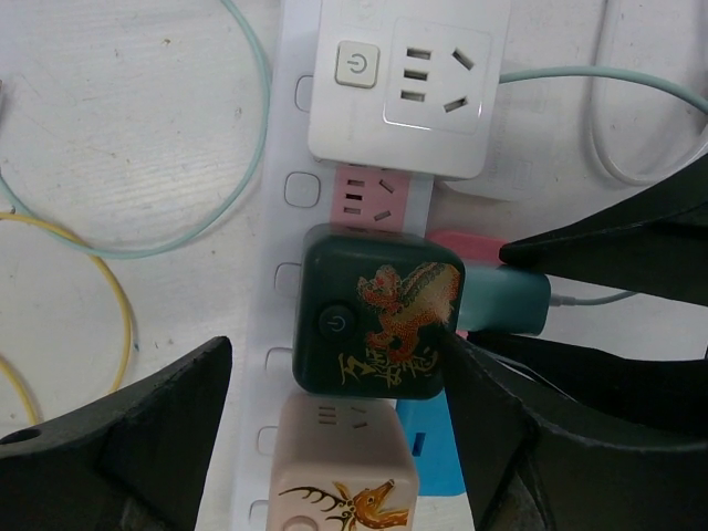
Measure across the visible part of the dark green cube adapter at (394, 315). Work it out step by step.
True span ≈ 5.2 cm
Endpoints: (299, 306), (455, 322)
Apparent span = sqrt((455 - 299)^2 + (322 - 306)^2) = 157 px
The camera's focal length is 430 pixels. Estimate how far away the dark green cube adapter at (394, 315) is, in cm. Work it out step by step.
Depth = focal length * true span / apparent span = 430 * 5.2 / 157 = 14.2 cm
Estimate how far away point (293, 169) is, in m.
0.19
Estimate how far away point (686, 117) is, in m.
0.23
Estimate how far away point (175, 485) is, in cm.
9.9
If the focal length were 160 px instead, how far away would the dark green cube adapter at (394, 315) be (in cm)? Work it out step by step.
Depth = focal length * true span / apparent span = 160 * 5.2 / 157 = 5.3 cm
